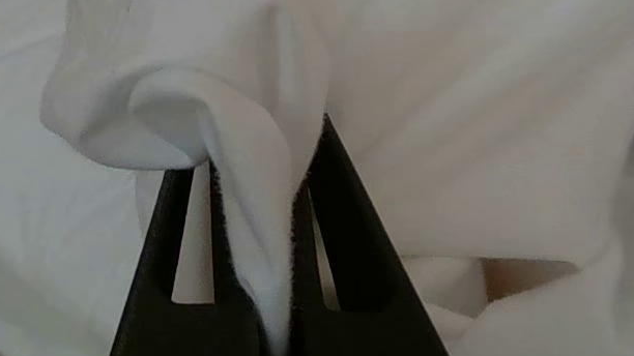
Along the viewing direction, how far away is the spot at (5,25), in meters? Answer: 0.529
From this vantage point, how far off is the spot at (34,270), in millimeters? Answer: 438
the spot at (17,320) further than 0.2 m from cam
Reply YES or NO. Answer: YES
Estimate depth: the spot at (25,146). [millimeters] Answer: 466
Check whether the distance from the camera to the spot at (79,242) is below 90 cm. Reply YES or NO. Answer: YES
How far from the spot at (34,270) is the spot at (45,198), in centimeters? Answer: 5.0
